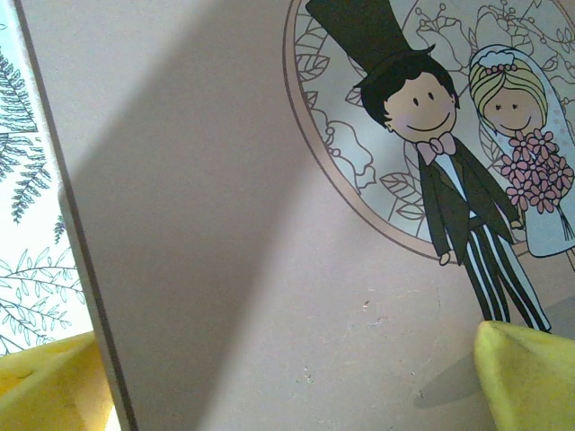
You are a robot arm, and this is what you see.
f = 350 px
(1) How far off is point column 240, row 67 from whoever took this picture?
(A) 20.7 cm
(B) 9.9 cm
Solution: B
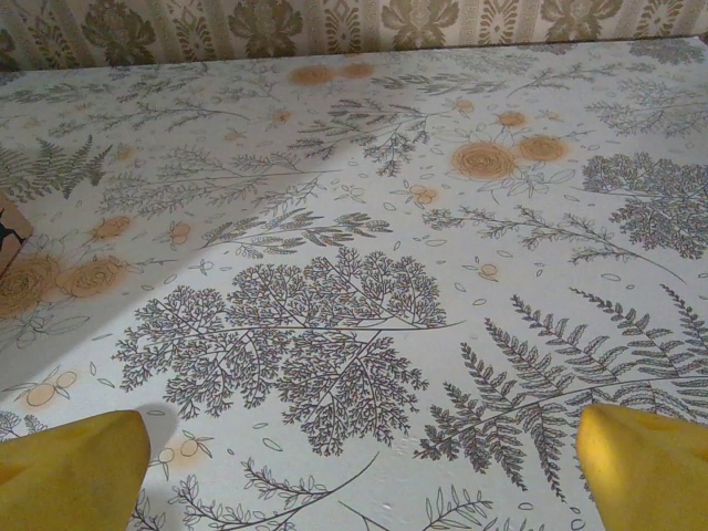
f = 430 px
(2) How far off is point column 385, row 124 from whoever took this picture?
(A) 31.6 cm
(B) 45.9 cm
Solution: A
